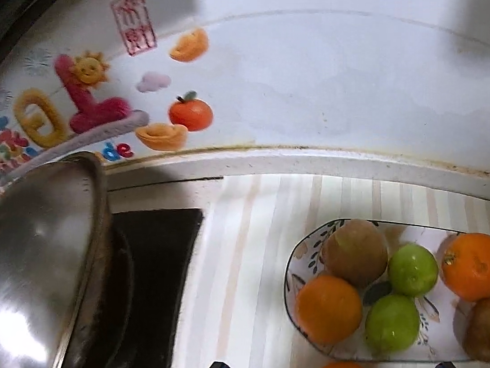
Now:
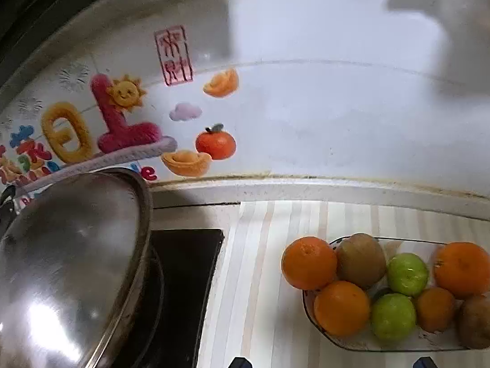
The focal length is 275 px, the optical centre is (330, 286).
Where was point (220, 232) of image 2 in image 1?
[199, 212]
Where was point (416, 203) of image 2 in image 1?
[426, 180]
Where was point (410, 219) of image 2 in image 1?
[418, 198]
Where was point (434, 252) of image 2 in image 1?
[444, 241]
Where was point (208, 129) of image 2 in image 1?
[180, 98]
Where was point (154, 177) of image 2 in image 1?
[130, 153]
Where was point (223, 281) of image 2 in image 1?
[200, 270]
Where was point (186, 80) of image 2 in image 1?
[150, 47]
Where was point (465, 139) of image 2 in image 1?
[487, 110]
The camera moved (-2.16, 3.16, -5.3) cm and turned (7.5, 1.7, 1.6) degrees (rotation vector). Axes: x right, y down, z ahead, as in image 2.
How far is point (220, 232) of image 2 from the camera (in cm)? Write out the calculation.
In image 1: (199, 212)
Lens distortion: too large to triangulate
Depth ~ 38.8 cm
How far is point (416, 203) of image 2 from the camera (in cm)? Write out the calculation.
In image 1: (426, 180)
Lens distortion: too large to triangulate
Depth ~ 42.0 cm
